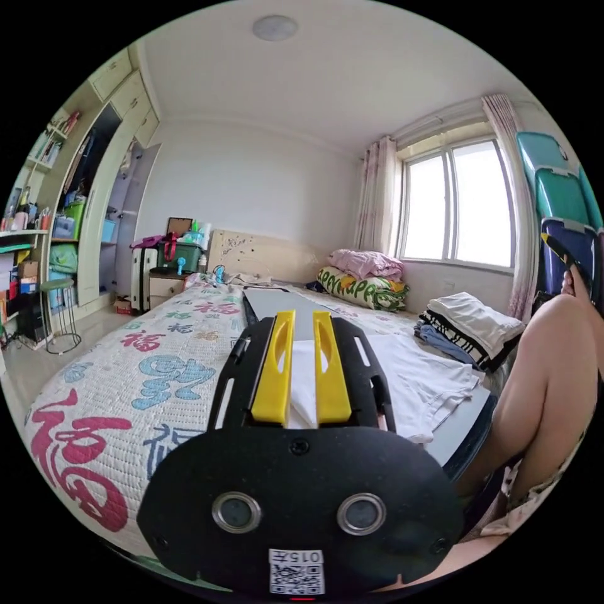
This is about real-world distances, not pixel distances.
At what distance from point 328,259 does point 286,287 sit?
0.958 metres

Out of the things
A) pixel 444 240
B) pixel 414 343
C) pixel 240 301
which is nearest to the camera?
pixel 414 343

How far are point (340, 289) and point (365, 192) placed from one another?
2.246 metres

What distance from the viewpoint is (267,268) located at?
3244 millimetres

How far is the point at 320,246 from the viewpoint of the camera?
11.661ft

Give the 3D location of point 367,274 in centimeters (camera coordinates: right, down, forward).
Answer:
(84.8, -47.7, 230.6)

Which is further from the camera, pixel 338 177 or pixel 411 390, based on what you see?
pixel 338 177

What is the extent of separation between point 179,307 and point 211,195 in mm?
2837

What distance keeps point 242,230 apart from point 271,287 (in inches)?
55.11

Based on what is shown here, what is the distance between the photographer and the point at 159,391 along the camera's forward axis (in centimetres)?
32.5

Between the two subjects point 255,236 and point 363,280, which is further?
point 255,236

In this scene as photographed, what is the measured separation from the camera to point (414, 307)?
7.653 feet

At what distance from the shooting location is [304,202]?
3.258 metres

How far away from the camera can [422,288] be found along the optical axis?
2.219 m

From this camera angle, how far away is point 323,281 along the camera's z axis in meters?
3.069

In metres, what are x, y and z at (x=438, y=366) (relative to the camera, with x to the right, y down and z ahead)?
(0.597, 0.256, 0.630)

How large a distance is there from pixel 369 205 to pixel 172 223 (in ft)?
12.482

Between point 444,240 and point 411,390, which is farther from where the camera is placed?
point 444,240

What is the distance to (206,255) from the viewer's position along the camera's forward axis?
2.850 m

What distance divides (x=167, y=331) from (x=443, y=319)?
4.928 feet

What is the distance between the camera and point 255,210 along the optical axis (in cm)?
300.9

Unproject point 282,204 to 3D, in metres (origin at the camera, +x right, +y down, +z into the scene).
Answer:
(-0.440, -2.059, 3.142)

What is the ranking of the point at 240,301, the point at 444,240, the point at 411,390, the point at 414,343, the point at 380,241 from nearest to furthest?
the point at 411,390 → the point at 414,343 → the point at 240,301 → the point at 444,240 → the point at 380,241
